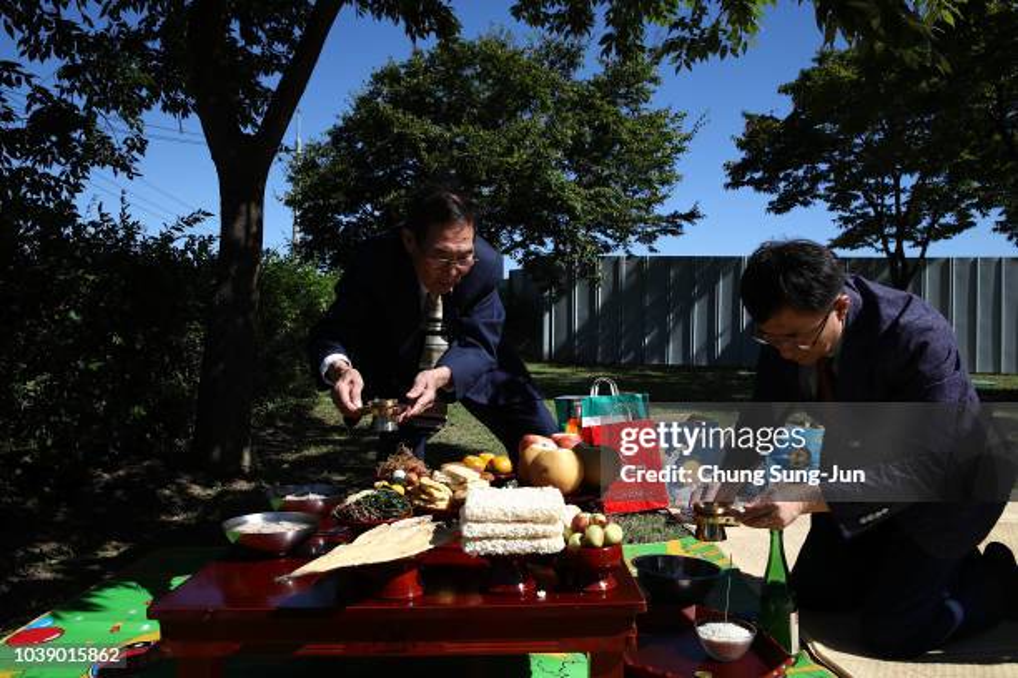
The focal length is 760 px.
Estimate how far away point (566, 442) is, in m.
2.775
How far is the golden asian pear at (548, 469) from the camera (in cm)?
247.0
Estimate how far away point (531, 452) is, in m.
2.567
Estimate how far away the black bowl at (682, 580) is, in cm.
220.1
